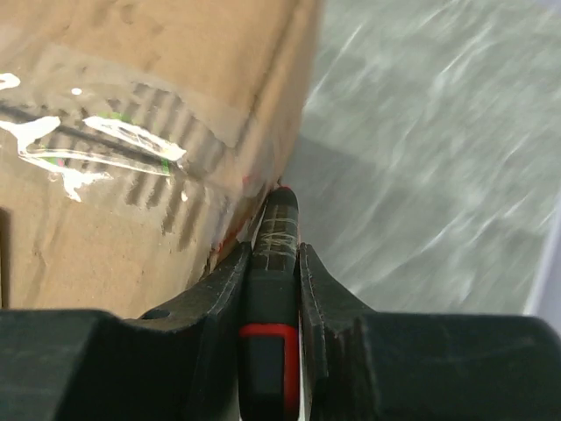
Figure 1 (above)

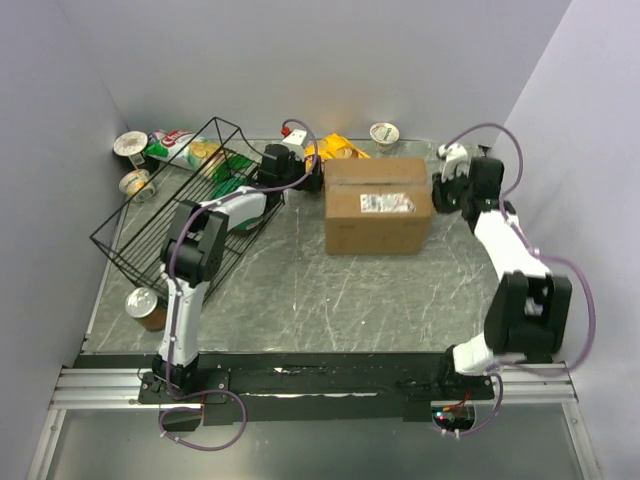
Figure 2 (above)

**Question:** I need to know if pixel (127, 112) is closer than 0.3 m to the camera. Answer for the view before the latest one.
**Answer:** Yes.

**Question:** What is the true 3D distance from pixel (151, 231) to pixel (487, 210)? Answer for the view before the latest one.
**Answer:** 0.307 m.

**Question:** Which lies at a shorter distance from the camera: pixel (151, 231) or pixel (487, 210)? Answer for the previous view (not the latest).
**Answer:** Pixel (151, 231).

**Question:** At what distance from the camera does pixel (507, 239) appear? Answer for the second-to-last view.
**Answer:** 0.320 m.

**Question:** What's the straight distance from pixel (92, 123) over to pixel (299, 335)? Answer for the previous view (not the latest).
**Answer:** 0.115 m.

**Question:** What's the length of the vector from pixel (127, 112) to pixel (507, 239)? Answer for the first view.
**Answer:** 0.334 m.

